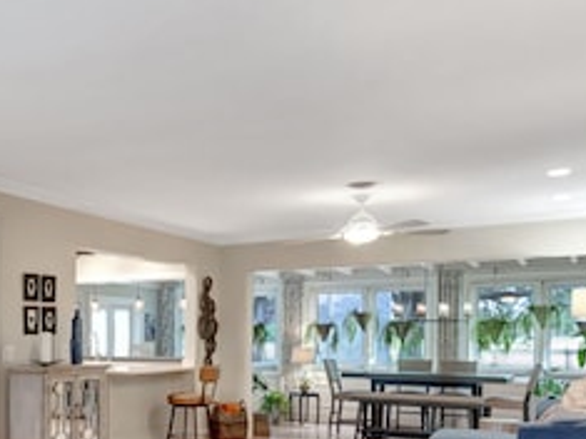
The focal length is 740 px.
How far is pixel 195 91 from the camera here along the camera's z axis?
12.0 feet

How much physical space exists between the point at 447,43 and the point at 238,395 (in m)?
6.35

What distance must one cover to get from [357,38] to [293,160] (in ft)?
6.79

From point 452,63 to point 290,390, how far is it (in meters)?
8.32

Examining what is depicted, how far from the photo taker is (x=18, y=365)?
5.29 meters

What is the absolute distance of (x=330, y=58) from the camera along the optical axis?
3371 mm

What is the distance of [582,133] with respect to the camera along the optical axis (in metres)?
4.97

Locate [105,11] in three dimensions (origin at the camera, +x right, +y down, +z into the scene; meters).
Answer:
(-0.68, -0.74, 2.70)

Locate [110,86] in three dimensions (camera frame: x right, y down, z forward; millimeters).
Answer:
(-864, -625, 3483)

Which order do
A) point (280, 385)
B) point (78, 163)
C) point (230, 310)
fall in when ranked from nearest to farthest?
point (78, 163), point (230, 310), point (280, 385)

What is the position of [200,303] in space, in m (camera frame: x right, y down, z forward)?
(-1.10, 0.99, 8.68)

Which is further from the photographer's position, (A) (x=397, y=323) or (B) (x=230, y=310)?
(A) (x=397, y=323)

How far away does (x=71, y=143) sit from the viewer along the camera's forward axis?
14.6ft

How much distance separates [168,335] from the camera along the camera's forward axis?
10673 mm

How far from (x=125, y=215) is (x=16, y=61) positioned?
4015 mm

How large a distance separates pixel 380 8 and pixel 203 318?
6146 millimetres

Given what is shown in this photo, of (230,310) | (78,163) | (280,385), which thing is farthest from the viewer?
(280,385)

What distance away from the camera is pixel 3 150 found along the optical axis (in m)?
4.51

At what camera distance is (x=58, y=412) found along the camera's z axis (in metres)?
5.23

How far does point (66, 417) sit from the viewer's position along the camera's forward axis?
17.5 feet

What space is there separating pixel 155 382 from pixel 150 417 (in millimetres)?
394

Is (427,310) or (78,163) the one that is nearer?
(78,163)
